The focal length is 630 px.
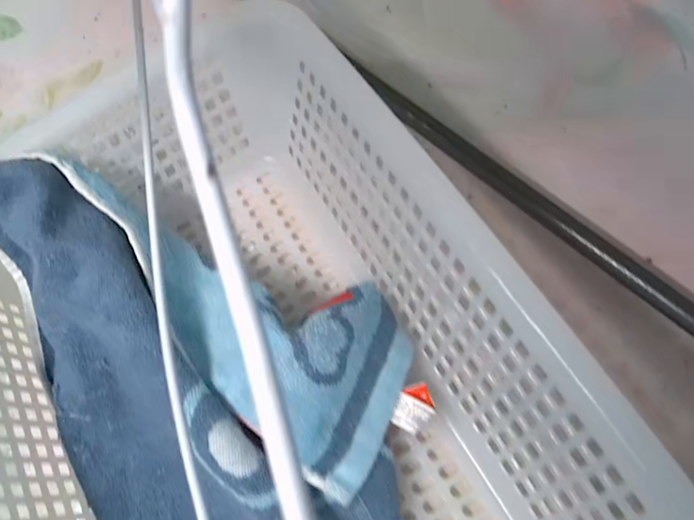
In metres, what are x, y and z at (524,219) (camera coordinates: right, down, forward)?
(0.097, -0.024, 0.421)

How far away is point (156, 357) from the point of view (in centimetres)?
31.8

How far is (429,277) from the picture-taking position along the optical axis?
0.345 m

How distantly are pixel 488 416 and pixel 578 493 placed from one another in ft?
0.166

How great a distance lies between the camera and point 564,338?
293mm

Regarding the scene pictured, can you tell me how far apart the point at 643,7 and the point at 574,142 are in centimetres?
10.6

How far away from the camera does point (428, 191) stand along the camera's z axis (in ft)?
1.039

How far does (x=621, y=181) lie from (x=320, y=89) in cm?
18.7

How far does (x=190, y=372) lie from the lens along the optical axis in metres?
0.322

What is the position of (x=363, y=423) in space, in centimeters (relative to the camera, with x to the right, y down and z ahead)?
(0.4, 7.6, 33.9)

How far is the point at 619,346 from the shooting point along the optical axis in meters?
0.393

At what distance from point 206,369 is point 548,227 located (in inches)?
8.38

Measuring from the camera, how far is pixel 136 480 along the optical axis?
35.1cm

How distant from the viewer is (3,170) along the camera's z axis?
322 millimetres

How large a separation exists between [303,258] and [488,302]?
13.2 cm

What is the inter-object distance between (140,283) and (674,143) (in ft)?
1.046

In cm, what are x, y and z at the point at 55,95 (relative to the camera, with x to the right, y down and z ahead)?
(-23.7, -12.6, 47.7)

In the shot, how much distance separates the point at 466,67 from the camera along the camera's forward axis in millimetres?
463
